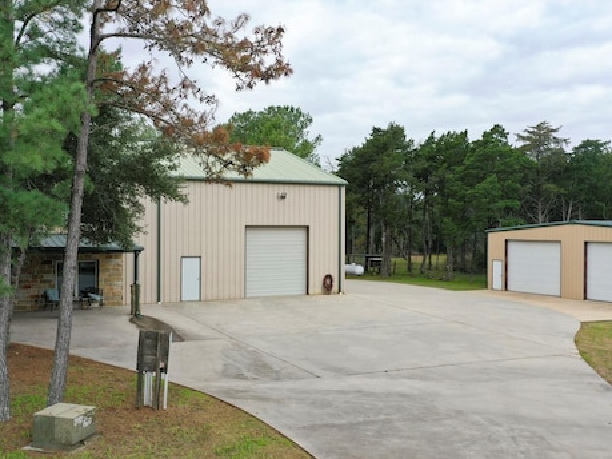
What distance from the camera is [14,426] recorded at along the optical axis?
278 inches

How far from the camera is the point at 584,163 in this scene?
151 feet

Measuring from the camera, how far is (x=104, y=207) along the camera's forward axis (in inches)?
499

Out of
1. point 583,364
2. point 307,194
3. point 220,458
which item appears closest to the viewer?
point 220,458

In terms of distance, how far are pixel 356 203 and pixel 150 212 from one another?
21454 mm

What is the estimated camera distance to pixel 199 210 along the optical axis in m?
20.6

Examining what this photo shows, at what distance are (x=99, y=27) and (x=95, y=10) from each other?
37 cm

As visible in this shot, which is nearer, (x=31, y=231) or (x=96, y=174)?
(x=31, y=231)

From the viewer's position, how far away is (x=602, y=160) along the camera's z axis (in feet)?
156

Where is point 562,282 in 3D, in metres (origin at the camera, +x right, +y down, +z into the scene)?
(10.02, 2.06, 23.72)

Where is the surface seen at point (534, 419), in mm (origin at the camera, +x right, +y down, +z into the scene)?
(2953, 2462, 7835)

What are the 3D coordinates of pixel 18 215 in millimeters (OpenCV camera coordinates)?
(-3342, -162, 7025)

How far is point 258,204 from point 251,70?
13.8 m

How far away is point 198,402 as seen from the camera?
829cm

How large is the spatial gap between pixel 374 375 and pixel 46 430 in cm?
561

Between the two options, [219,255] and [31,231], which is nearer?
[31,231]

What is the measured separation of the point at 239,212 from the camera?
69.8 feet

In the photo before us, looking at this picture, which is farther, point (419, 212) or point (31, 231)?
point (419, 212)

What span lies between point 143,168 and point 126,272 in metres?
7.50

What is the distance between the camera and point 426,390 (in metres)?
9.35

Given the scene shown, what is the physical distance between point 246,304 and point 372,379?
10.2 m

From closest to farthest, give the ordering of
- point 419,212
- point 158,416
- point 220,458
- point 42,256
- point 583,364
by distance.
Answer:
point 220,458
point 158,416
point 583,364
point 42,256
point 419,212

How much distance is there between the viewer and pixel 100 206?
41.9 ft
